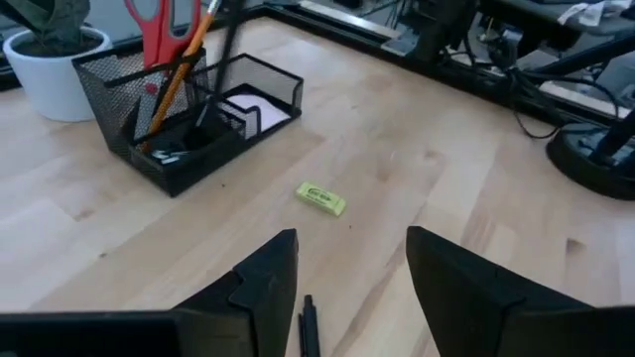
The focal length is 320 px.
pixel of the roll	no roll visible
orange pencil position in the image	(179, 73)
